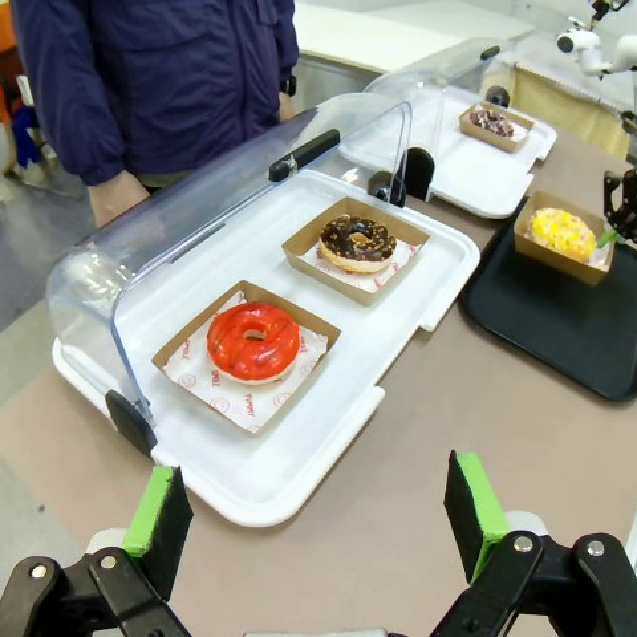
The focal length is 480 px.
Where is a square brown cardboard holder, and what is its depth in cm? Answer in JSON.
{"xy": [299, 244], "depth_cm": 57.4}
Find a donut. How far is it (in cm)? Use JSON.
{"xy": [255, 337], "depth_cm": 47.1}
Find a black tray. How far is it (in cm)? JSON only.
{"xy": [585, 331], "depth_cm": 52.7}
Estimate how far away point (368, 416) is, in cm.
44.9
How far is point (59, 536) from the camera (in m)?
1.135
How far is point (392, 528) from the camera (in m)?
0.380
